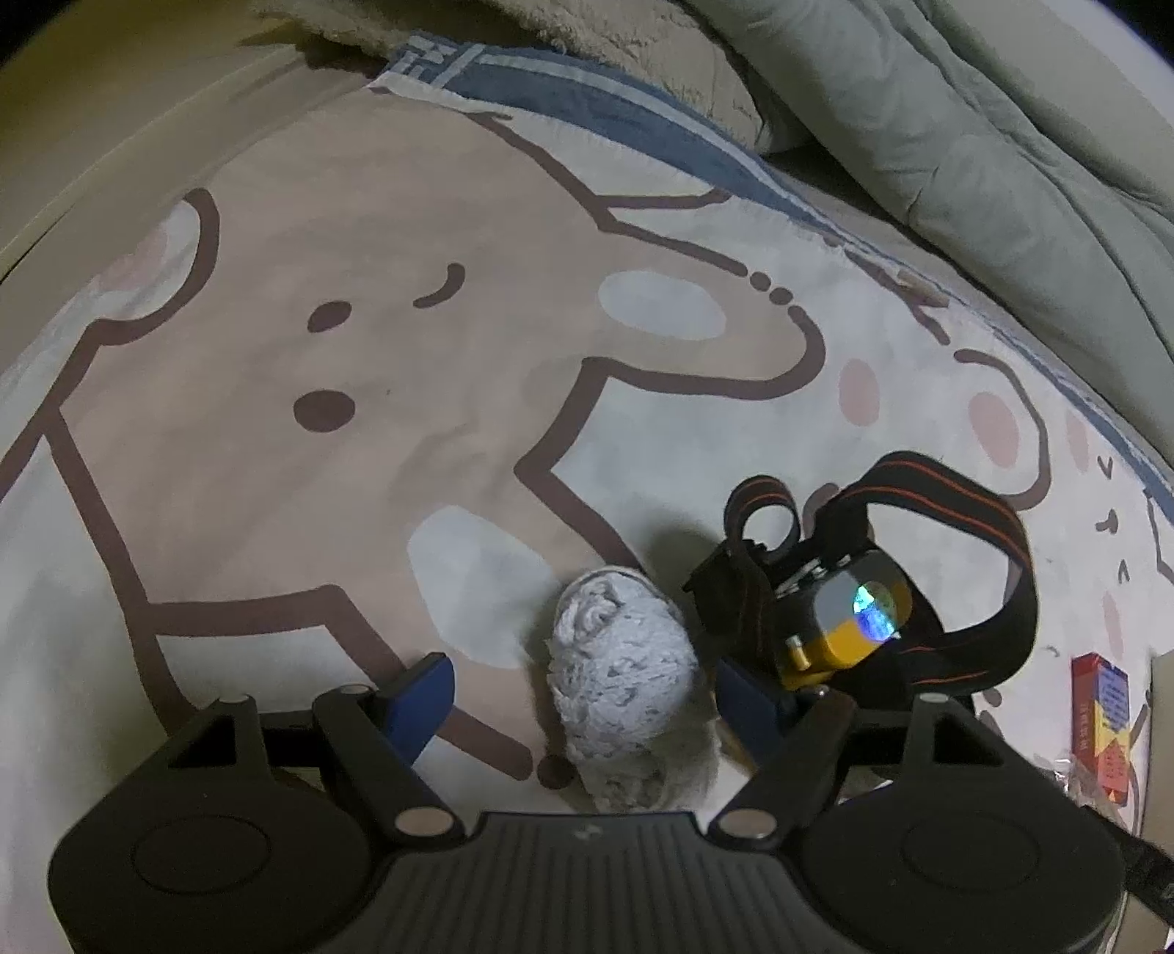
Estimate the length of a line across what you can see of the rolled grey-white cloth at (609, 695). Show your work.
Physical size ≈ 4.5 cm
Edges: (556, 709), (704, 672)
Size in pixels = √((704 - 556)² + (709 - 672)²) = 153 px
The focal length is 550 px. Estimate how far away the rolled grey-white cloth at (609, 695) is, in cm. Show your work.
Depth = focal length · physical size / size in pixels = 550 · 4.5 / 153 = 16.2 cm
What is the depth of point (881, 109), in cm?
29.5
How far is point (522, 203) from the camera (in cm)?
25.6
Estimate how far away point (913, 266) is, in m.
0.36
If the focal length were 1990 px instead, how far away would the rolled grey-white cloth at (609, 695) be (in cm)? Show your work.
Depth = focal length · physical size / size in pixels = 1990 · 4.5 / 153 = 58.5 cm
